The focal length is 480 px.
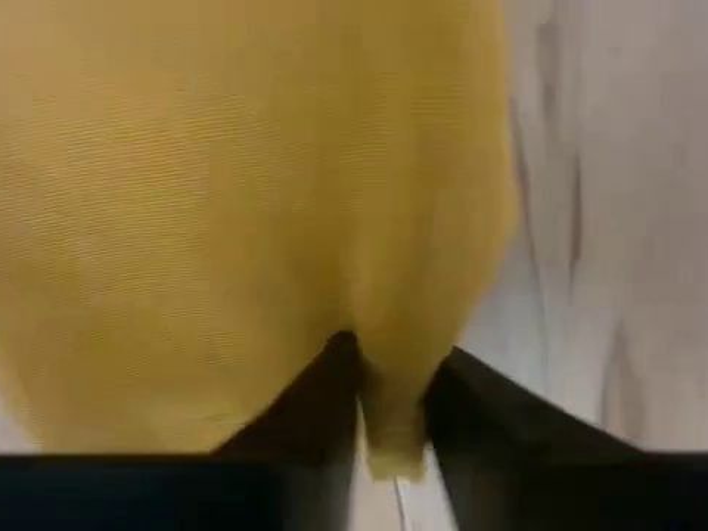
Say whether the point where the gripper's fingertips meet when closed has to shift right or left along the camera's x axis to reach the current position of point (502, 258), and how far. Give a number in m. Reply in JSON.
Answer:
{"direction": "right", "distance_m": 0.021}

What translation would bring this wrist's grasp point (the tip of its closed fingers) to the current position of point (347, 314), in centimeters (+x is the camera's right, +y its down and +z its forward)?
(-1.0, -0.9, -0.6)

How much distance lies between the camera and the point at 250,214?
0.097 metres

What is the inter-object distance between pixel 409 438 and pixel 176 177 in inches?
2.79

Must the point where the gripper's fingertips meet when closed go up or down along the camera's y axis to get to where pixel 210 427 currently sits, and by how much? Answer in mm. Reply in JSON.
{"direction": "down", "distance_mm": 22}

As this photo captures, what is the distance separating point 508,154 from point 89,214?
8.5cm

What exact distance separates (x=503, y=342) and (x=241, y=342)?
0.059 metres

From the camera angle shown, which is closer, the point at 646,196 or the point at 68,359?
the point at 646,196

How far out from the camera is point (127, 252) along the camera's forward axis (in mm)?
101

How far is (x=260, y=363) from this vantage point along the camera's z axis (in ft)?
0.361

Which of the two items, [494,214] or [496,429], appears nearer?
[496,429]

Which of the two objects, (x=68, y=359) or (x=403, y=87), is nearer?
(x=403, y=87)

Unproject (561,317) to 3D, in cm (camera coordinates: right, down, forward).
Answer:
(4.3, 1.1, 10.0)

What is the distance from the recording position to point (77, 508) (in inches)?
1.33

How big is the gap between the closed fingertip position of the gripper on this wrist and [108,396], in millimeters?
71

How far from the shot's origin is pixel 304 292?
10.3cm

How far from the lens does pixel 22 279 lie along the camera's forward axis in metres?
0.104

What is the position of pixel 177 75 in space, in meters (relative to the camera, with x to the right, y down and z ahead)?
(-0.032, -0.035, 0.086)

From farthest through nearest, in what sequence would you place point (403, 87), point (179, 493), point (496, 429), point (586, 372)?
point (586, 372) → point (403, 87) → point (496, 429) → point (179, 493)

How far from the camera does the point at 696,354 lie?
0.336ft

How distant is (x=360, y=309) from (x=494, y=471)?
0.046 meters

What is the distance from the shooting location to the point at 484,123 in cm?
8.4

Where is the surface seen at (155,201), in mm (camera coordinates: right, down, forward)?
(-41, -13, 96)

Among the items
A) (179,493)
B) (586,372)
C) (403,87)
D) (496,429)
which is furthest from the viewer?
(586,372)

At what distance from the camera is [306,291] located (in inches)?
4.06

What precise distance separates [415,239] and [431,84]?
29mm
